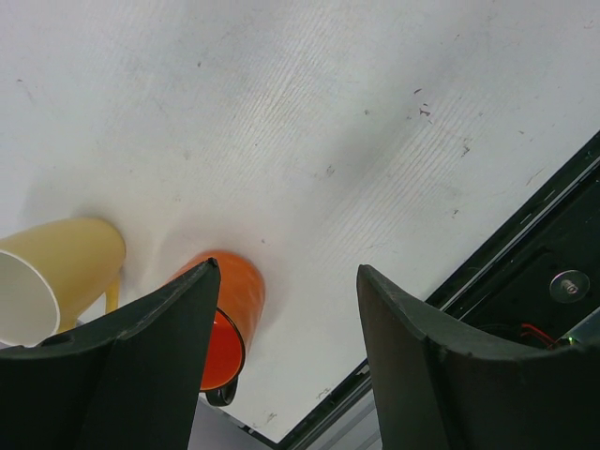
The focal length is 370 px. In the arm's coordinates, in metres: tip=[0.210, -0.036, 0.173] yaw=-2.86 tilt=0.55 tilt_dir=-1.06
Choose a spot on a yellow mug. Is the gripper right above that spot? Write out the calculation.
Yellow mug: pixel (59, 264)
Where the gripper would land: (321, 181)
Offset right in the picture ≈ -0.182 m
Offset up in the picture ≈ -0.049 m
Picture right, in the arm's axes = (cos(yaw), sin(yaw)) = (cos(-2.86), sin(-2.86)) = (-0.961, -0.278)
Picture up, in the arm's axes = (-sin(yaw), cos(yaw)) = (0.278, -0.961)
Move = offset right · picture right + offset up · picture up = -0.182 · (-0.961, -0.278) + (-0.049) · (0.278, -0.961) = (0.161, 0.098) m
Target = tip + move = (0.210, -0.036) + (0.161, 0.098) = (0.371, 0.062) m
Length of the move = √(0.161² + 0.098²) = 0.188 m
Lined up (within 0.02 m)? 0.188 ≥ 0.02, so no
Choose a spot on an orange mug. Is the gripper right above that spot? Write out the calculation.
Orange mug: pixel (240, 302)
Where the gripper would land: (321, 181)
Offset right in the picture ≈ -0.055 m
Offset up in the picture ≈ -0.083 m
Picture right, in the arm's axes = (cos(yaw), sin(yaw)) = (cos(-2.86), sin(-2.86)) = (-0.961, -0.278)
Picture up, in the arm's axes = (-sin(yaw), cos(yaw)) = (0.278, -0.961)
Move = offset right · picture right + offset up · picture up = -0.055 · (-0.961, -0.278) + (-0.083) · (0.278, -0.961) = (0.030, 0.095) m
Target = tip + move = (0.210, -0.036) + (0.030, 0.095) = (0.240, 0.059) m
Length of the move = √(0.030² + 0.095²) = 0.100 m
Lined up (within 0.02 m)? 0.100 ≥ 0.02, so no
